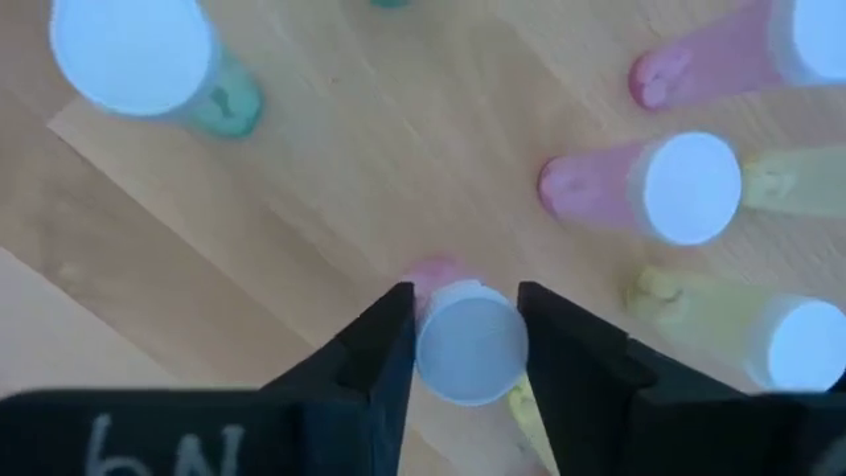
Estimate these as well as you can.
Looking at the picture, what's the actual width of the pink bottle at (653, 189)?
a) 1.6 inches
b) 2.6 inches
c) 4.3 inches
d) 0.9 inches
d) 0.9 inches
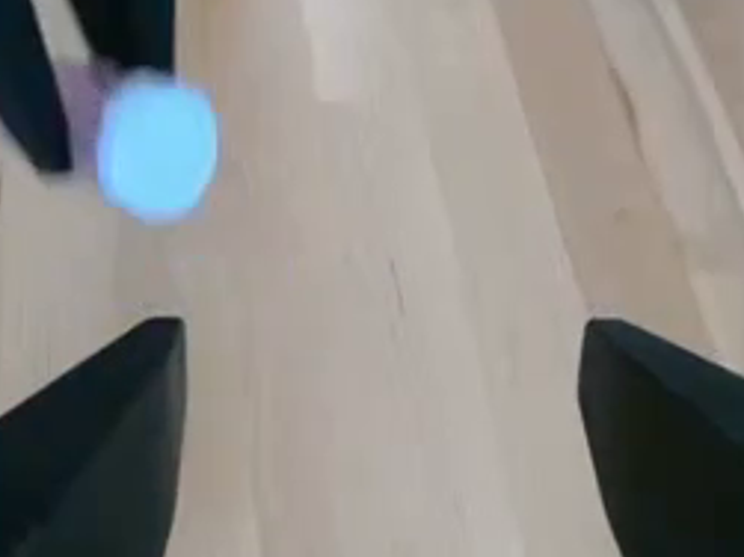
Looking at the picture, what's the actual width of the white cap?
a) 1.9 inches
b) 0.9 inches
b) 0.9 inches
